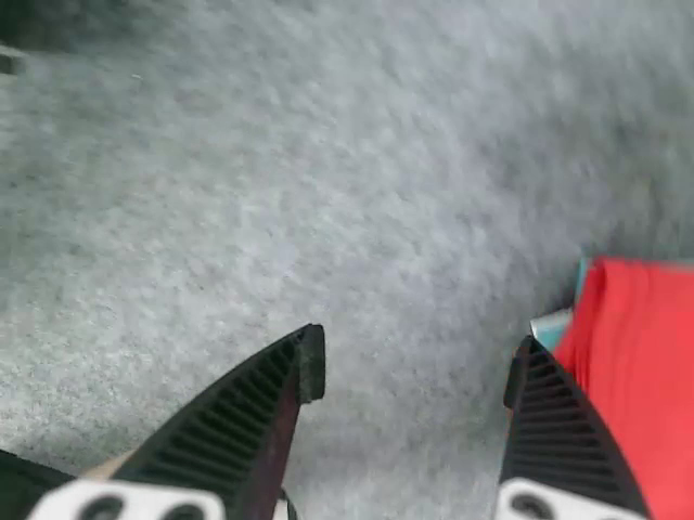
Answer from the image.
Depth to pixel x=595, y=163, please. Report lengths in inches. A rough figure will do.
Pixel x=595, y=163 has a depth from the camera of 8 in.
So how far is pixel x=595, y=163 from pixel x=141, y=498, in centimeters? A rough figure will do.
Taking depth into account, pixel x=595, y=163 and pixel x=141, y=498 are 21 cm apart.
